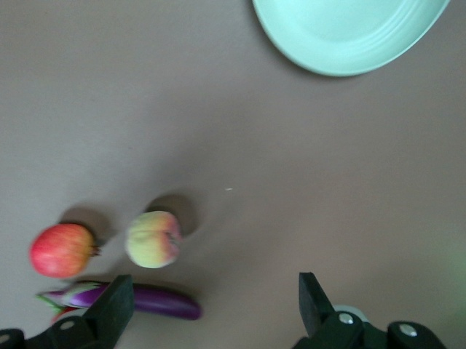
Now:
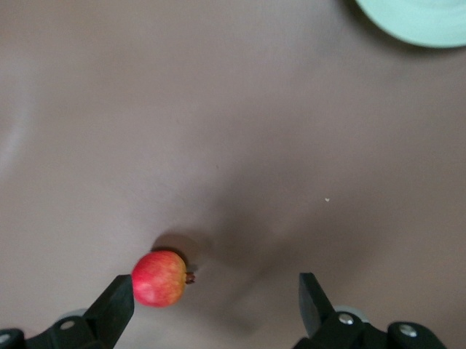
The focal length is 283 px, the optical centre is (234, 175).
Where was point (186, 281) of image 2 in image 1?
[91, 254]
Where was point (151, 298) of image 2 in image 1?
[51, 268]
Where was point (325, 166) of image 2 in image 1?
[229, 159]
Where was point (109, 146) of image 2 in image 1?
[16, 113]
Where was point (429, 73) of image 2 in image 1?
[319, 92]
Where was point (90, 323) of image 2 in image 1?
on the gripper
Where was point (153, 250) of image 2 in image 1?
[58, 222]
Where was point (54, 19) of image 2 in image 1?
out of view
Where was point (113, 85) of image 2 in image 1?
[24, 51]
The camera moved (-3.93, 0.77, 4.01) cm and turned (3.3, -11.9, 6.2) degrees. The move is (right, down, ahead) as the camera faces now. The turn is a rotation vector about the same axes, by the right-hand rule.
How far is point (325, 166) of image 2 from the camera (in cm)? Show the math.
Same point in image 1: (229, 159)
Lens distortion: small
Without the rotation = (229, 159) rotated by (-3.3, 11.9, -6.2) degrees = (287, 173)
Disparity in x = 287 - 325 = -38 px
Pixels from centre = 287 - 234 = 53 px
Depth = (focal length * move right - pixels from centre * move ahead) / disparity = (283 * (-3.93) - 53 * 4.01) / (-38) = (-1112.19 - 212.53) / (-38) = -1324.72 / (-38) = 34.9 cm
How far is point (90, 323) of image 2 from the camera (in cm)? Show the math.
Same point in image 1: it moves with the camera, so can't triangulate
Depth by eye ~ 11.2 cm
